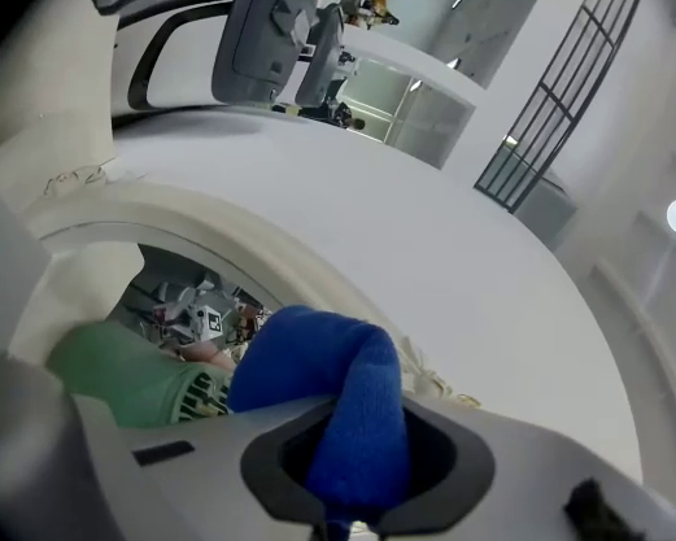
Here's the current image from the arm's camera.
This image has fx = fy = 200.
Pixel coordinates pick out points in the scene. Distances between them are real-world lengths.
| Euclidean distance the spot at column 350, row 295 to the spot at column 347, row 468 | 11.9 centimetres |
| range the spot at column 469, row 324 to the spot at column 491, row 315 | 6.9 centimetres |
| camera-to-spot at column 430, row 278 distance | 26.2 centimetres |
| the spot at column 283, row 240 to the spot at column 430, row 278 straight line | 20.1 centimetres |
| distance camera to the spot at column 347, row 468 | 4.7 centimetres |
